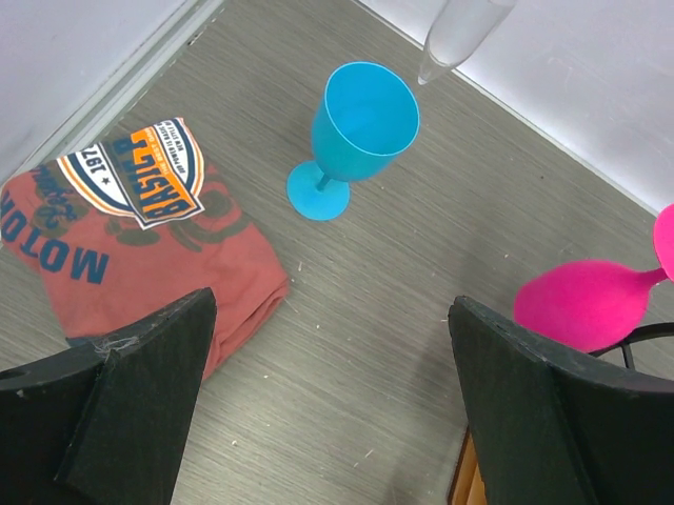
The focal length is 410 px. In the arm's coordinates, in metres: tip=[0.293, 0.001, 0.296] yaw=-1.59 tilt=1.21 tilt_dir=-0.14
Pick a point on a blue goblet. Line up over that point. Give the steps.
Blue goblet: at (358, 126)
Going straight down, the gripper lands at: (249, 354)
Offset right in the image ≈ 0.079 m
Offset up in the image ≈ 0.212 m
Image right, in the arm's axes = (cos(yaw), sin(yaw)) = (cos(-1.59), sin(-1.59)) = (-0.019, -1.000)
Image up, in the arm's axes = (-sin(yaw), cos(yaw)) = (1.000, -0.019)
Move = offset right × image right + offset up × image up = 0.079 × (-0.019, -1.000) + 0.212 × (1.000, -0.019) = (0.210, -0.083) m
New position = tip + move = (0.293, 0.001) + (0.210, -0.083) = (0.503, -0.082) m
Length of the move = √(0.210² + (-0.083)²) = 0.226 m
Lined up already (within 0.02 m)? 0.226 ≥ 0.02, so no
